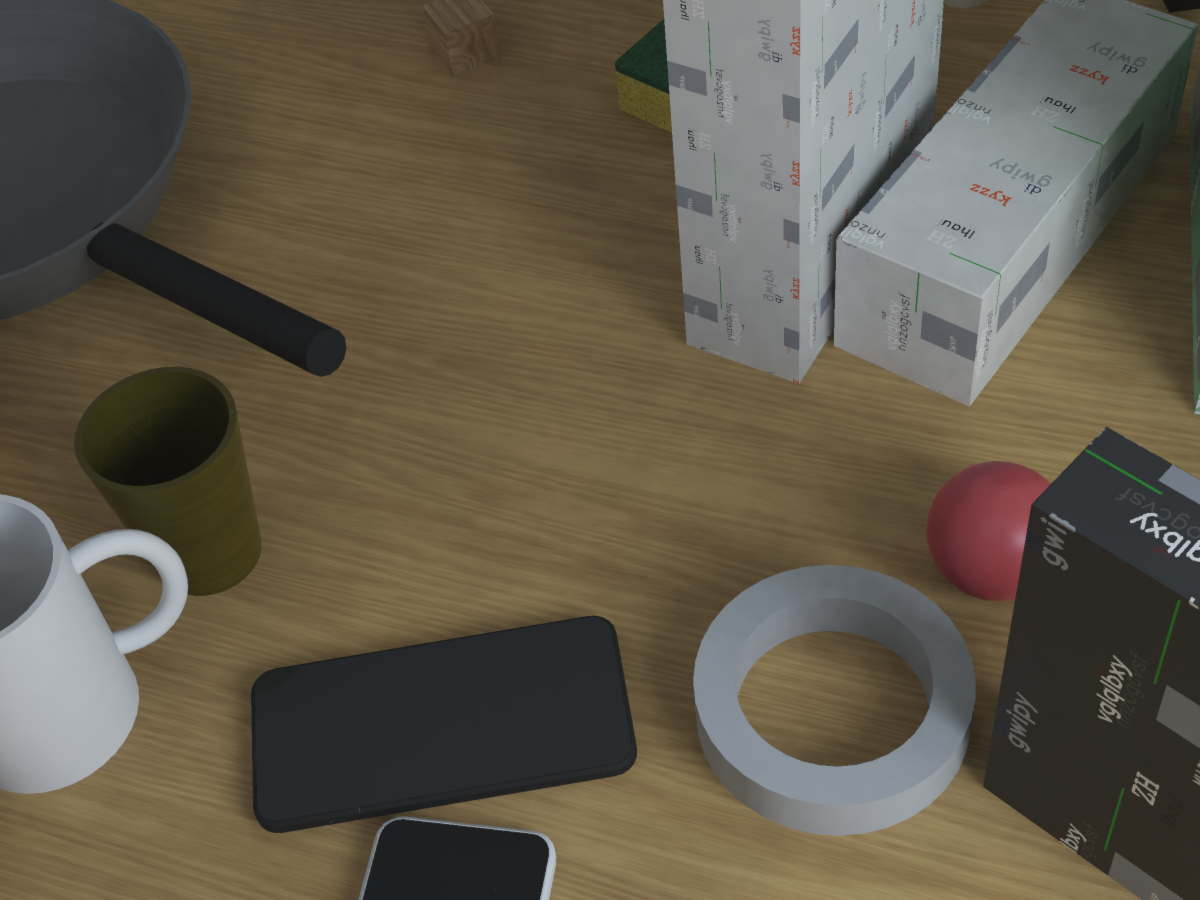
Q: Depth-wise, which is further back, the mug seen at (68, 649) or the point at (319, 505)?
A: The point at (319, 505).
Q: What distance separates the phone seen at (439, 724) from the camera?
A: 0.701 m.
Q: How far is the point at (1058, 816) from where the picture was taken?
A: 0.644 m.
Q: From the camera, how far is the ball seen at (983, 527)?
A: 0.687 m.
